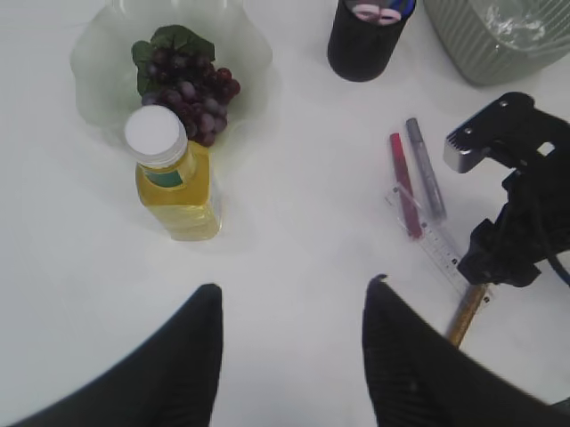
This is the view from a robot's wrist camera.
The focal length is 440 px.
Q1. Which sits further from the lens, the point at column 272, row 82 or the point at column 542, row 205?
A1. I'd go with the point at column 272, row 82.

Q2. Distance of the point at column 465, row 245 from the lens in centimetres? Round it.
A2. Looks like 49 cm.

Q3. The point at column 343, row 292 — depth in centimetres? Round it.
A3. I'd say 47 cm.

